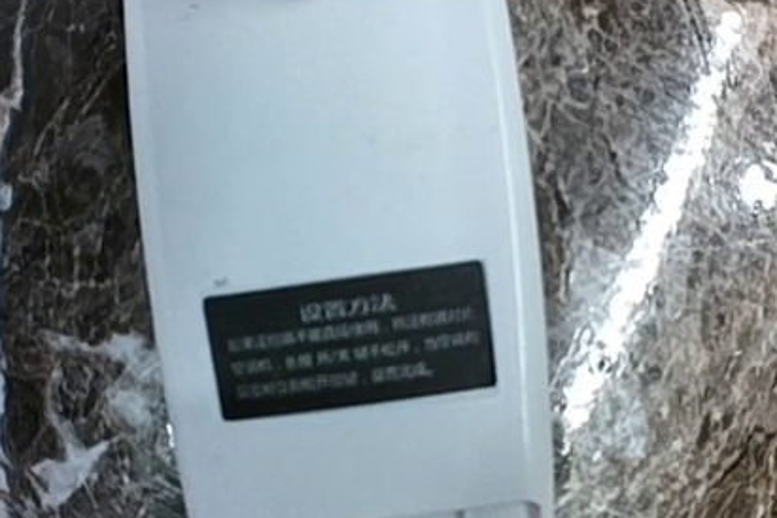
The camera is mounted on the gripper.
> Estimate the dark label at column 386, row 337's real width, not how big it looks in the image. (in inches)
0.6 inches
